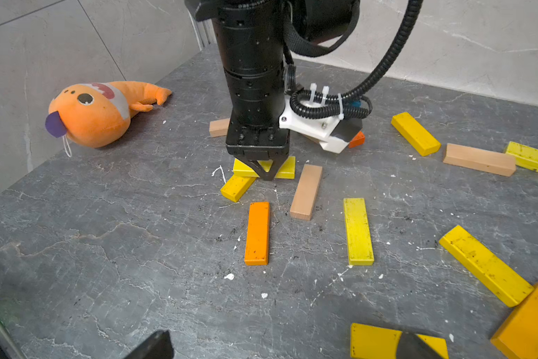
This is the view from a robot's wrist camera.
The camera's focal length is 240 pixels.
Input: Ignore everything else; how wide is the yellow block at x=497, y=275?
Output: 3.3 cm
Input: How far is the yellow block at x=497, y=275 from me, looking through this camera?
Output: 26.3 cm
Input: Give me the depth of the plush at x=93, y=110.
Output: 41.4 cm
Input: The plush at x=93, y=110 is how far from the orange block at x=256, y=256?
Output: 38.9 cm
